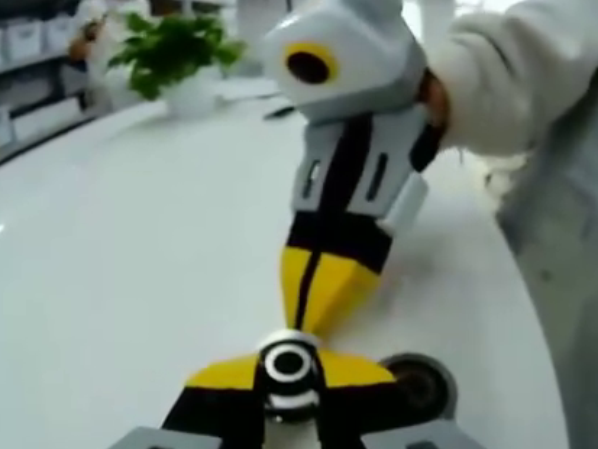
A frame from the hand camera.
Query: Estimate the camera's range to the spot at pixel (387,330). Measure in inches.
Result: 6.2 in
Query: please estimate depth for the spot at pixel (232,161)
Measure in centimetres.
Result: 39.8 cm
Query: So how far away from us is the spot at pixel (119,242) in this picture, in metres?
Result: 0.241 m
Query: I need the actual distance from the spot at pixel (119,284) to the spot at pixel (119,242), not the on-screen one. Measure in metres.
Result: 0.062 m
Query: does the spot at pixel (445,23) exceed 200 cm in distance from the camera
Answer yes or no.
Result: yes
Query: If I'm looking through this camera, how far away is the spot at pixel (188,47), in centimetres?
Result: 61.0 cm
